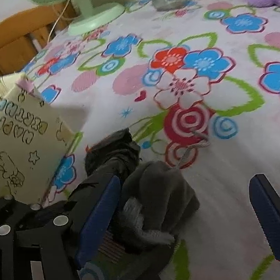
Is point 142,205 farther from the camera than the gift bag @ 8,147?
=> No.
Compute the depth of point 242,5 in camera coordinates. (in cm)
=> 34.1
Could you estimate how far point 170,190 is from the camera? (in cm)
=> 12.3
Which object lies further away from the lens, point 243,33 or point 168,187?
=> point 243,33
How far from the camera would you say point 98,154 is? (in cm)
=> 16.6
